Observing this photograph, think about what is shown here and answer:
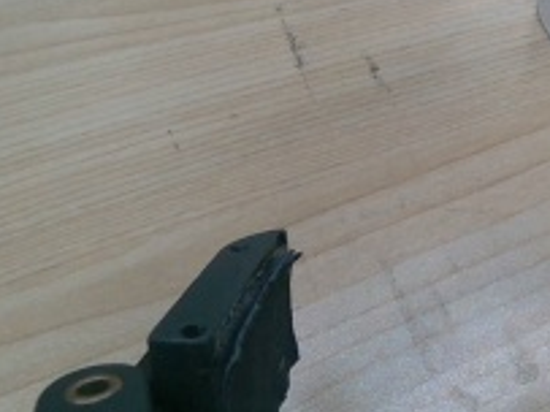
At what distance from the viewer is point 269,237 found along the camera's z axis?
99mm

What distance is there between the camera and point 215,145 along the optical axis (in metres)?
0.18

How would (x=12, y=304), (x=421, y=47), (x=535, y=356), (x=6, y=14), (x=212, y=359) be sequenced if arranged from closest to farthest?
(x=212, y=359) → (x=535, y=356) → (x=12, y=304) → (x=421, y=47) → (x=6, y=14)

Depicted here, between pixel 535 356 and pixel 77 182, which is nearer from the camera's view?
pixel 535 356

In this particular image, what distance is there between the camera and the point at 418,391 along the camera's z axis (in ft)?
0.42

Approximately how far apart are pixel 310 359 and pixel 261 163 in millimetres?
59

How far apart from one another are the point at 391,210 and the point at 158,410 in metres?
0.10

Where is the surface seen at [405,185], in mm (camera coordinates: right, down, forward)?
(36, -6, 159)

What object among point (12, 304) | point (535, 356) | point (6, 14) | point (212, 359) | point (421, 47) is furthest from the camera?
point (6, 14)

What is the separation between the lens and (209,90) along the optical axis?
0.19 metres

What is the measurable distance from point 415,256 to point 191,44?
0.10 metres

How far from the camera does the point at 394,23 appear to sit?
0.19m

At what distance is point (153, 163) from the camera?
0.583 feet

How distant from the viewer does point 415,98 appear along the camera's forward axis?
0.572 ft

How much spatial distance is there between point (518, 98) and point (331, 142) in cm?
5.8

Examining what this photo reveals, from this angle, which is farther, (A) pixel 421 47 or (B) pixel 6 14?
(B) pixel 6 14

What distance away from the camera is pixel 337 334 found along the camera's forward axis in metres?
0.14

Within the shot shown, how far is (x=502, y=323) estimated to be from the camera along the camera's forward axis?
0.13 m

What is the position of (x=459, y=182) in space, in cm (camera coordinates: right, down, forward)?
(5.1, -0.7, 15.7)

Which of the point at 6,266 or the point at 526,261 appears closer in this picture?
the point at 526,261

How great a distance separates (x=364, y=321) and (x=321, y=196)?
38mm

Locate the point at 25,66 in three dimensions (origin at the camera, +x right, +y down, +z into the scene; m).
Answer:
(-0.076, -0.043, 0.207)

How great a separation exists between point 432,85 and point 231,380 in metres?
0.13
